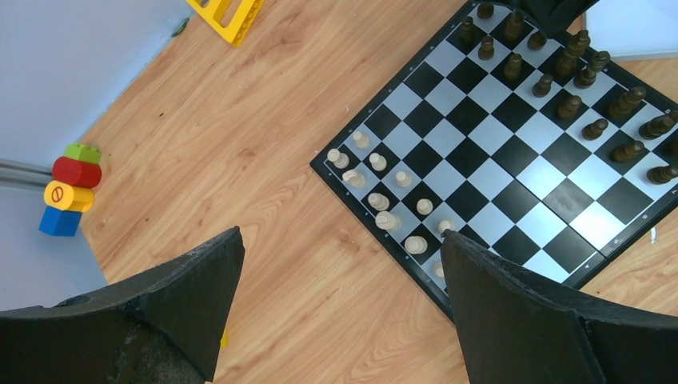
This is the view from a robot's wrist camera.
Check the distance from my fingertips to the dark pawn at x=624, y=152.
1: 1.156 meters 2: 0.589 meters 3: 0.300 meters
3

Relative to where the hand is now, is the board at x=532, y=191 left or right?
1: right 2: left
1

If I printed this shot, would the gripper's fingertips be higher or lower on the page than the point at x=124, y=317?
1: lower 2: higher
2

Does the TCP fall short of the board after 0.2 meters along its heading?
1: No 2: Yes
1

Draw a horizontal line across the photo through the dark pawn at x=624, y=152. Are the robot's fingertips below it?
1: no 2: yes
2

